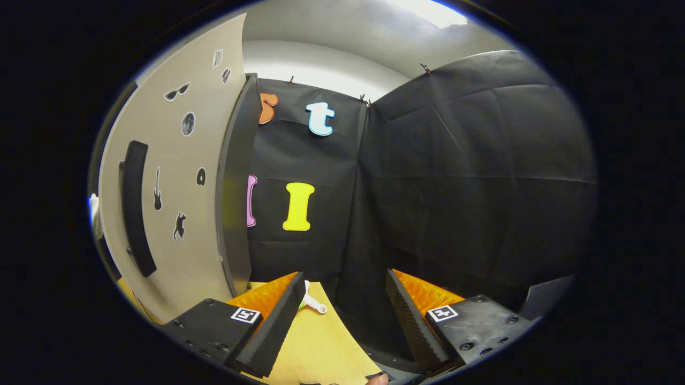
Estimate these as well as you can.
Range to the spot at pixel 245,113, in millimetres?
Close to 406 millimeters.
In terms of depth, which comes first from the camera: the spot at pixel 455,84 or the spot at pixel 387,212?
The spot at pixel 455,84, it seems.
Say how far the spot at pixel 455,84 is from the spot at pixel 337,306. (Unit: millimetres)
Roughly 1749 millimeters in a straight line.
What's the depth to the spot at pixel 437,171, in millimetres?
Depth: 582 millimeters.
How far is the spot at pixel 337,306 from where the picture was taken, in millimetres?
1126 millimeters.
